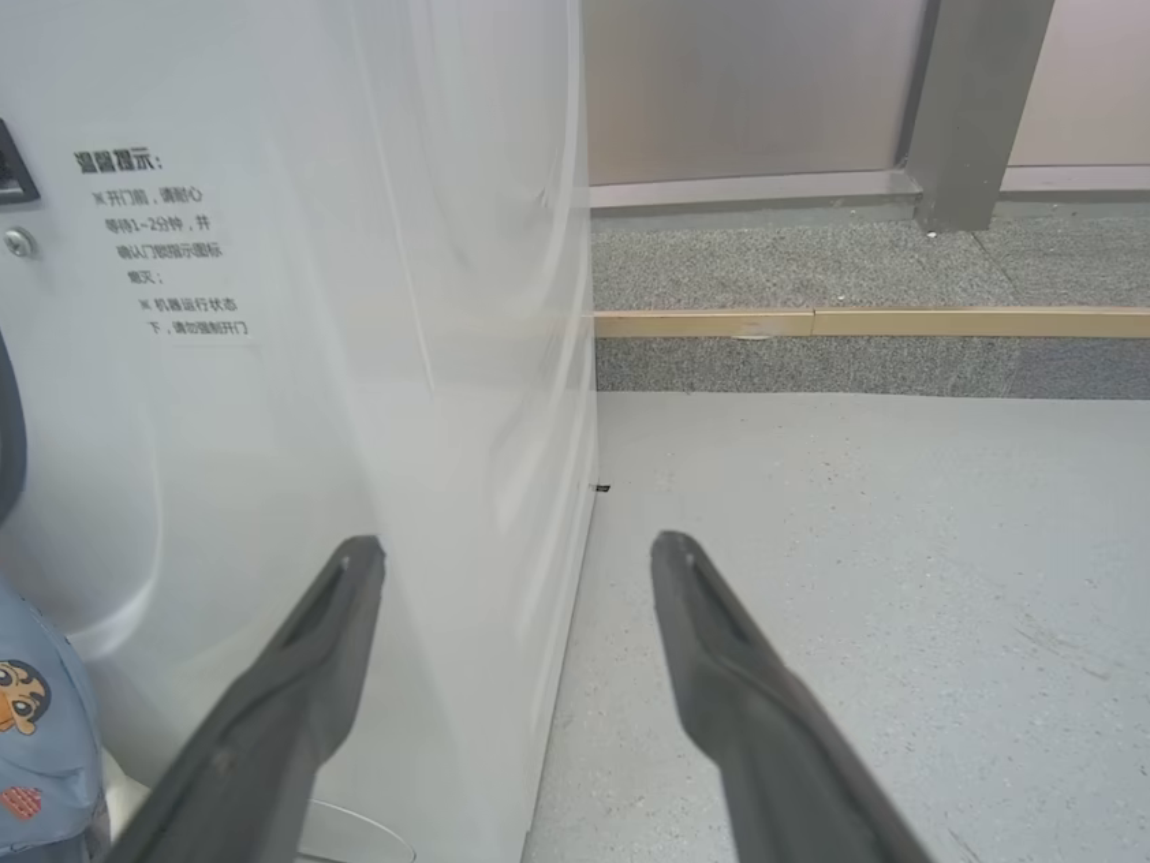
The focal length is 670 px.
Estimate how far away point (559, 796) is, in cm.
50.6
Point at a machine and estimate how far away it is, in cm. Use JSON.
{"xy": [358, 310], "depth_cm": 18.9}
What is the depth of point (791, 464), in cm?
77.7
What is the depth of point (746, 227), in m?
1.02
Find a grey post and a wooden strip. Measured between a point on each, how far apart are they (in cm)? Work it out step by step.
Grey post: at (967, 90), depth ≈ 84.1 cm
Wooden strip: at (988, 327), depth ≈ 78.1 cm
Gap in the image plane ≈ 31.9 cm
Depth gap = 84.1 - 78.1 = 6.0 cm
Distance = √(gap in the image plane² + depth gap²) = √(31.9² + 6.0²) = 32.5 cm
